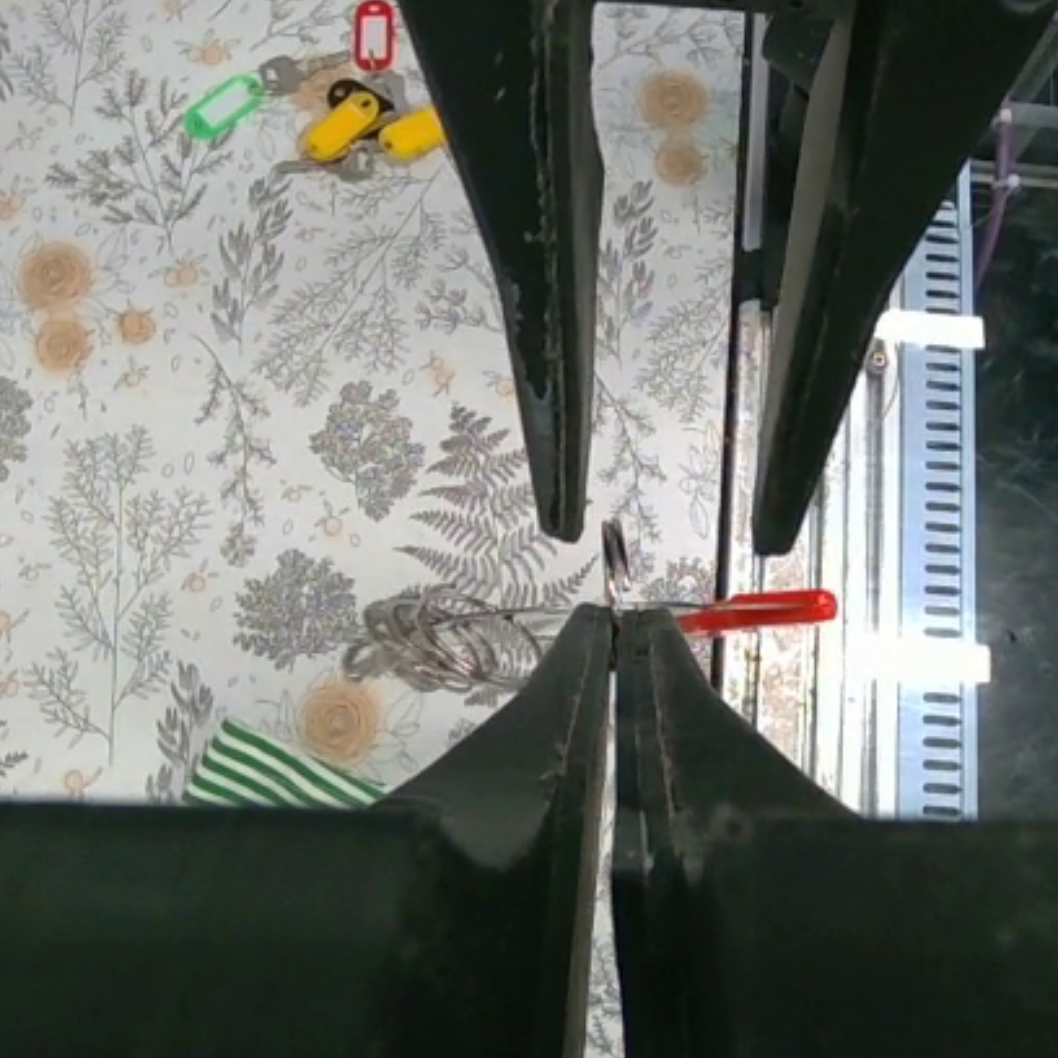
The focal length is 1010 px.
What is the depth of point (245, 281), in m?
0.545
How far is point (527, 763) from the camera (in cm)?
8.5
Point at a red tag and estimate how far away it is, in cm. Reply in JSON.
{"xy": [364, 45], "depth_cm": 58.2}
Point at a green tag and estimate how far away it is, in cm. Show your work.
Pixel: (239, 94)
Endpoints: (190, 133), (259, 78)
Apparent size = √((259 - 190)² + (133 - 78)²) = 88 px
Actual size ≈ 5.0 cm
Depth = focal length · actual size / apparent size = 1010 · 5.0 / 88 = 57.4 cm
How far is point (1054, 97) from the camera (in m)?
0.603
